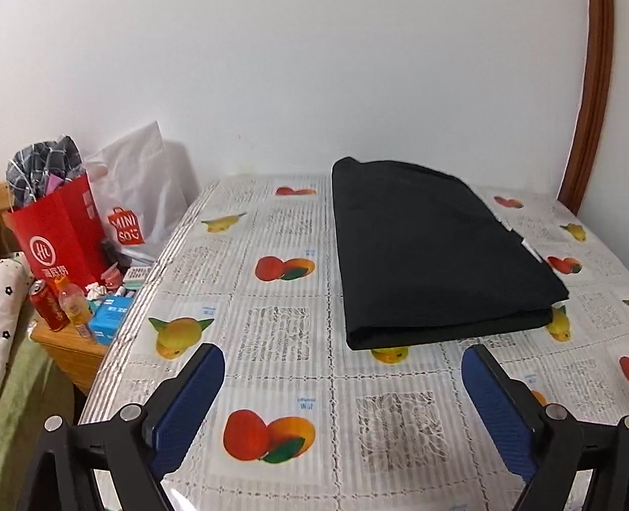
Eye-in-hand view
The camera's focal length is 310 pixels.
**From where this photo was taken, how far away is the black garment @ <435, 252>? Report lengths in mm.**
353 mm

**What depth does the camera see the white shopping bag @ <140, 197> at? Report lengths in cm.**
59.6 cm

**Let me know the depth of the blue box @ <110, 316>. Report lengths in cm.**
49.7 cm

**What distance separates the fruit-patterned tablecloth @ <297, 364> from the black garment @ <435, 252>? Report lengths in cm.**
20.5 cm

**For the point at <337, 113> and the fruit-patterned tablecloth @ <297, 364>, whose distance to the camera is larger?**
the point at <337, 113>

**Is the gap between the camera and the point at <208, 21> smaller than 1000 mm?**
yep

